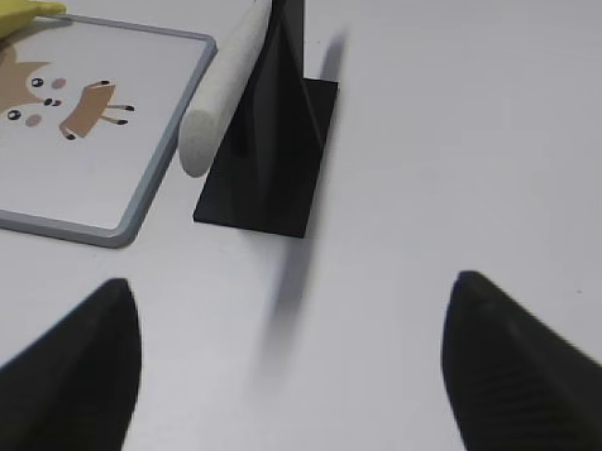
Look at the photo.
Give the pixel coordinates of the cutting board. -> (167, 157)
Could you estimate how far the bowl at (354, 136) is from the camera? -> bowl not visible
